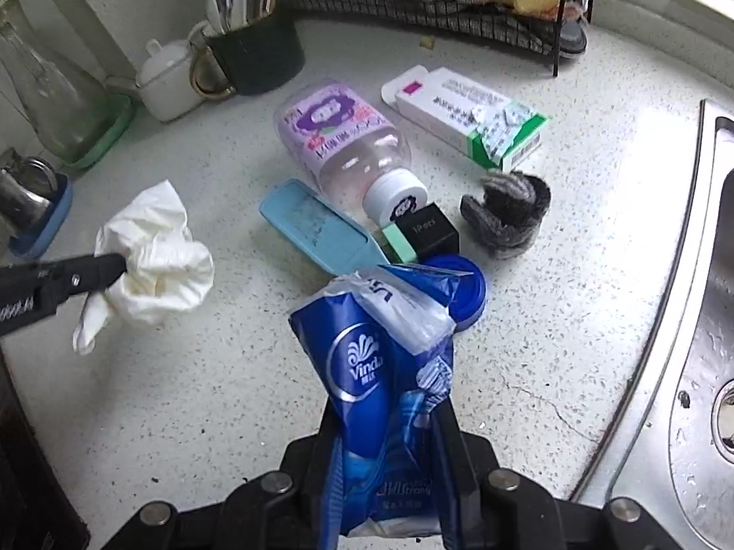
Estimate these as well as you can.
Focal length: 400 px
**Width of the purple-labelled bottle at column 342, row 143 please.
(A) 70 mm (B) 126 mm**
A

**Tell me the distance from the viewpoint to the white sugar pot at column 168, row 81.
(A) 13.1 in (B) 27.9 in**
A

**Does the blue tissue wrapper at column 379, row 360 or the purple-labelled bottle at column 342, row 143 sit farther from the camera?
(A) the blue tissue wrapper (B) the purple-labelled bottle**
B

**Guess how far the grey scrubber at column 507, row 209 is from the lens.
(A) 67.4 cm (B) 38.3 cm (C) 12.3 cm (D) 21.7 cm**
D

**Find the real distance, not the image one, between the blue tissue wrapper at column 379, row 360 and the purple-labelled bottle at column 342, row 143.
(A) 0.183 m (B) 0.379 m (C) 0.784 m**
A

